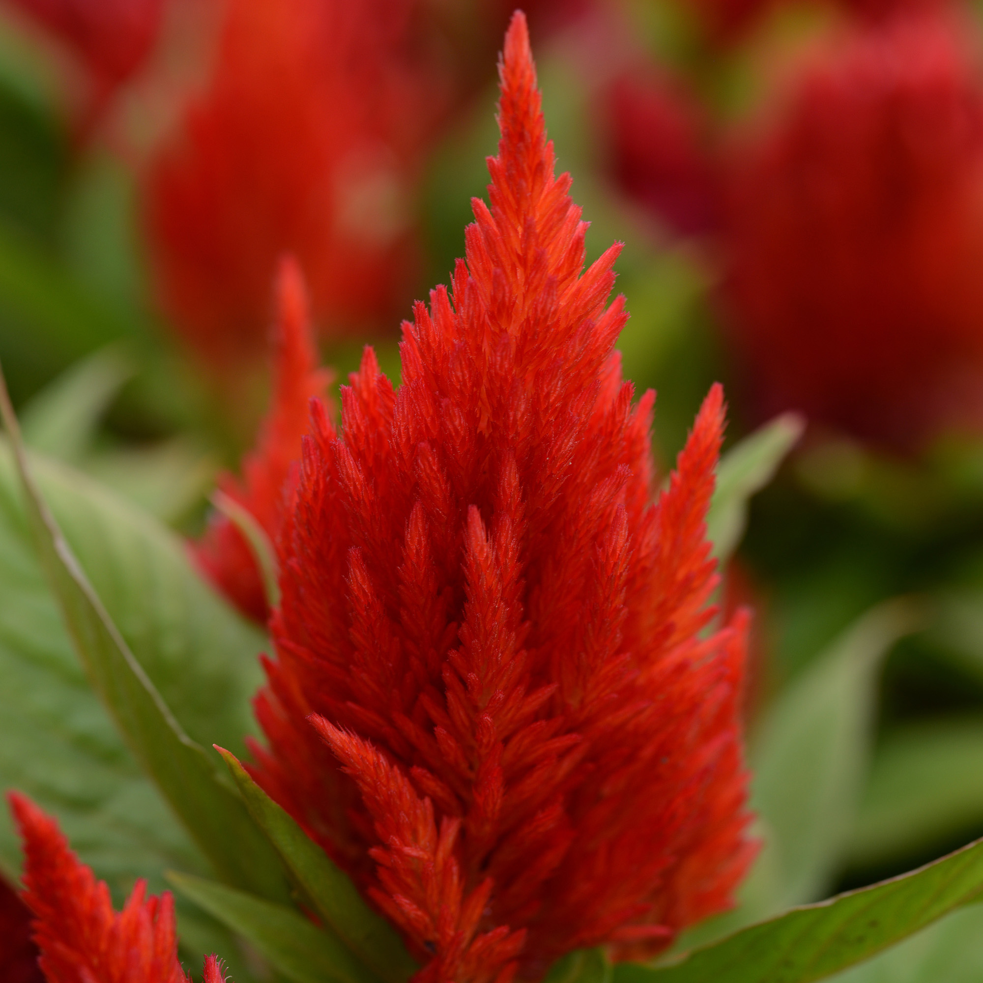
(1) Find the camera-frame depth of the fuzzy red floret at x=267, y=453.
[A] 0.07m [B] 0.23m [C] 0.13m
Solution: [B]
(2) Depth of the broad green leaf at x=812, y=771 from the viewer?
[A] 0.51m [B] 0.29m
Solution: [B]
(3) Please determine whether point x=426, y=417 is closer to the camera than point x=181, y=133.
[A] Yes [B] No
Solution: [A]
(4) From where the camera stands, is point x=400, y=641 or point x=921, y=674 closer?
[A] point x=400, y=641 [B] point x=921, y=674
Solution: [A]
